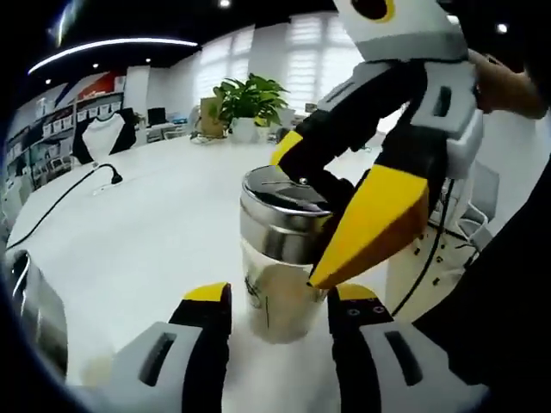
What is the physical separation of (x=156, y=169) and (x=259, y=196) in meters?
0.526

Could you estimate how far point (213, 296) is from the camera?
0.084m

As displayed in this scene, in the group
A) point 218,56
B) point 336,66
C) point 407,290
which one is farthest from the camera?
point 218,56

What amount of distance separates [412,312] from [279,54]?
3339 mm

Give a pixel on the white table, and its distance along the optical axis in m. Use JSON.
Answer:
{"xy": [129, 232], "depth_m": 0.193}

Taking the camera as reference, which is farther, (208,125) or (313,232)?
(208,125)

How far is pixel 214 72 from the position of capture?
2.664 meters

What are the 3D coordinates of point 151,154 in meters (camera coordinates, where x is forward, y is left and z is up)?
(0.604, 0.556, 0.216)

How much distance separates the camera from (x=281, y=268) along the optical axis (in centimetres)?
7.7

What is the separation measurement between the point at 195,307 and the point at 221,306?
1.3cm

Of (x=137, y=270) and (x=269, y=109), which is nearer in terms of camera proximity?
(x=137, y=270)

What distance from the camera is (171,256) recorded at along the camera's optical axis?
0.176 m

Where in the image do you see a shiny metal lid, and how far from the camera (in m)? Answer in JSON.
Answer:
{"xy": [280, 202], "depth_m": 0.070}

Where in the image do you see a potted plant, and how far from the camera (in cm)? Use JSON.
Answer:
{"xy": [250, 99], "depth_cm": 73.6}

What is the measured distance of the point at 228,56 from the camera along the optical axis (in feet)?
7.847

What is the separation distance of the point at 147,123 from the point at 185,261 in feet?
10.518

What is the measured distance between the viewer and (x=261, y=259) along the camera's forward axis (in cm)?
7.9

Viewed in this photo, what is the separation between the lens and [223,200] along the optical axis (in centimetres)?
31.0

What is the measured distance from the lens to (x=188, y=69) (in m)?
2.957

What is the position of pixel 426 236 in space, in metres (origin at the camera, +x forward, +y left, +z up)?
(1.640, -1.747, -0.375)

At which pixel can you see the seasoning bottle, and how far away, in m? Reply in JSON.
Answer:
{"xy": [280, 301], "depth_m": 0.087}
